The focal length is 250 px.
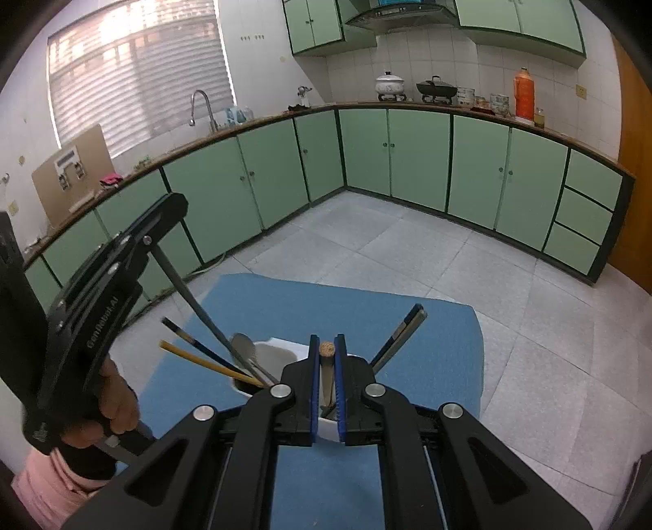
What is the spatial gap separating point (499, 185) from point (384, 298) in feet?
4.14

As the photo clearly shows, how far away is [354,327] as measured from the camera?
43.3 centimetres

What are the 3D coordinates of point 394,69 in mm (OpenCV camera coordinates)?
(586, -1776, 1519)

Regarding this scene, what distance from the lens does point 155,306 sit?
1.30 metres

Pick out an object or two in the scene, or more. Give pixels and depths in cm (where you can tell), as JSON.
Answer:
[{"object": "spoon", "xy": [243, 347], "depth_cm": 26.8}, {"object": "orange thermos", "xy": [524, 92]}, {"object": "wooden-handled utensil", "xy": [326, 349]}, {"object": "holder", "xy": [281, 347], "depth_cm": 28.0}, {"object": "blue mat", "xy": [326, 310], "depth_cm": 47.0}, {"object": "grey tiled floor", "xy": [530, 310], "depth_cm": 92.0}]

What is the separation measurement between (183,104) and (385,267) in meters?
1.81

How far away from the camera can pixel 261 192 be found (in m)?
1.53

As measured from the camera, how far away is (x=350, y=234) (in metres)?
1.58

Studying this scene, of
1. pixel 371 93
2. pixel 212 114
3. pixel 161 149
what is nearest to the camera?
pixel 161 149

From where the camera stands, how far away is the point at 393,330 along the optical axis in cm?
41.5

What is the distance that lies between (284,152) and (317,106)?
0.55m

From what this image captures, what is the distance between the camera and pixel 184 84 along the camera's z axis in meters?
1.19

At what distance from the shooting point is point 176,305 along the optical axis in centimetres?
128.6

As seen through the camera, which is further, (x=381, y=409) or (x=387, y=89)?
(x=387, y=89)

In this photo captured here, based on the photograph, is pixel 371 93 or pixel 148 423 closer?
pixel 148 423

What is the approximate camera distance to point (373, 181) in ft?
6.12

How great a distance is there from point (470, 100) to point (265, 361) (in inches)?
65.02

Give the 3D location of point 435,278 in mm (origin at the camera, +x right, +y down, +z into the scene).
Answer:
(553, 1, 1187)
